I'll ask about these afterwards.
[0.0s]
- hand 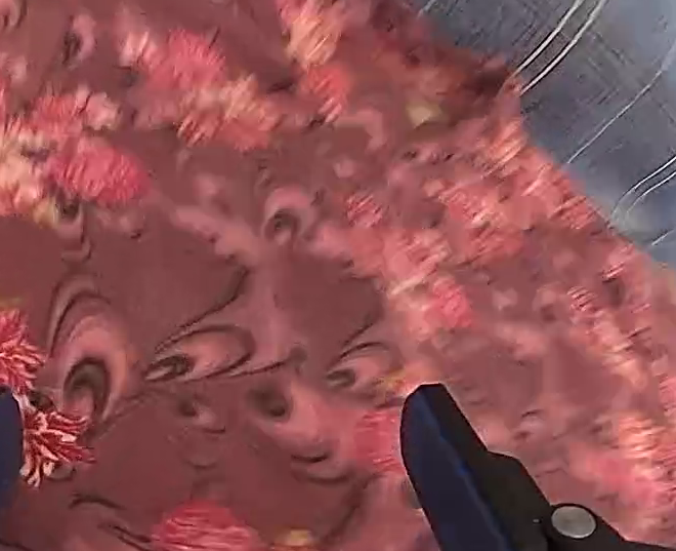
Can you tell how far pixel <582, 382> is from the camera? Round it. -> 9 inches.
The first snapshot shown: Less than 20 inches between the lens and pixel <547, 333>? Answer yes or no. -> Yes.
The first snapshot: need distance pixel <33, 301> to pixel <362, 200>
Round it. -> 4 inches.
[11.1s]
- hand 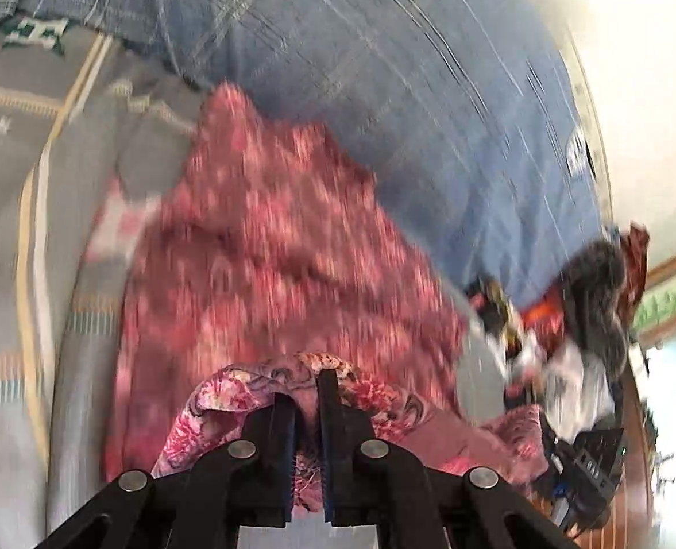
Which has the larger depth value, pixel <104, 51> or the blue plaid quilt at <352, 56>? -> The blue plaid quilt at <352, 56>.
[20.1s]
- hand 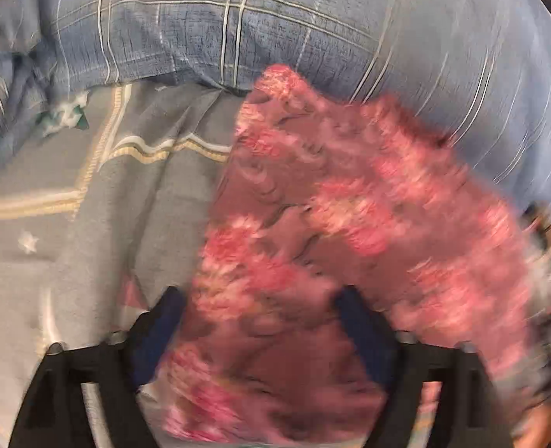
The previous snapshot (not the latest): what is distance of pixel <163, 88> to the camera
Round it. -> 11 inches.
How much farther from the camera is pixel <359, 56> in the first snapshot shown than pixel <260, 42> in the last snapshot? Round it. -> 3 inches.
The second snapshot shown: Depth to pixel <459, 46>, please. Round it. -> 14 inches.
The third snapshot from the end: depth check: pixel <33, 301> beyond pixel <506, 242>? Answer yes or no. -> No.
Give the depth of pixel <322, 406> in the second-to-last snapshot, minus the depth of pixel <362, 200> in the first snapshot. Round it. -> -4 inches.
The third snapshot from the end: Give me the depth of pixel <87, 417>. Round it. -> 5 inches.
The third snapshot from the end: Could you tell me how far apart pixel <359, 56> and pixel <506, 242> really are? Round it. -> 4 inches.
